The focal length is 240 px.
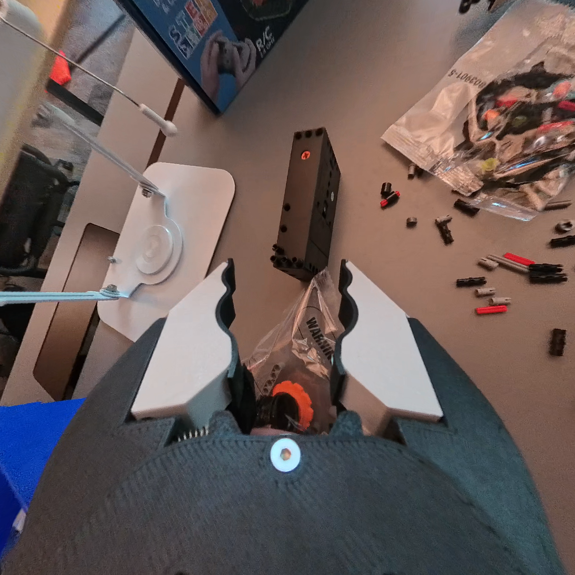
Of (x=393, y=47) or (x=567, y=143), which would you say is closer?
(x=567, y=143)

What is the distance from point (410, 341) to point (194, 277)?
24.1cm

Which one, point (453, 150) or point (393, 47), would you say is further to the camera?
point (393, 47)

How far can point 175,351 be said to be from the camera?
7.7cm

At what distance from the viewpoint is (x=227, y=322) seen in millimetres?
106

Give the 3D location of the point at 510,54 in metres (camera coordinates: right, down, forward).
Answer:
(0.158, -0.165, 0.170)

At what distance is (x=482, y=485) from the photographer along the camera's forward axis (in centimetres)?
4.8

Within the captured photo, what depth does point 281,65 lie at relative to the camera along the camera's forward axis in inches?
10.65

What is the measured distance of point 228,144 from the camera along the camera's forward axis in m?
0.284

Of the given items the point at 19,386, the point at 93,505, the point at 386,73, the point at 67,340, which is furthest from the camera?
the point at 19,386

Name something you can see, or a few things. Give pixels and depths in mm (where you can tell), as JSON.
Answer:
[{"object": "blue box", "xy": [217, 46], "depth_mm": 243}, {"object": "long black block", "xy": [308, 202], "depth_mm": 169}, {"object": "orange wheel", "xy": [295, 404], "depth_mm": 179}, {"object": "crinkled clear bag", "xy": [308, 329]}]

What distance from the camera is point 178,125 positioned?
32.6 centimetres

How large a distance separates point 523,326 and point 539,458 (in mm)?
78

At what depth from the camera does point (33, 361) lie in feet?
1.254

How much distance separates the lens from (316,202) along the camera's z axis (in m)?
0.173

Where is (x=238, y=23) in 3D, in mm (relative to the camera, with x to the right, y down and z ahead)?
(-49, -262, 240)

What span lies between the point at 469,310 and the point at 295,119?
0.239 m

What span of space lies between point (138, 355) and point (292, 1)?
37.5 cm
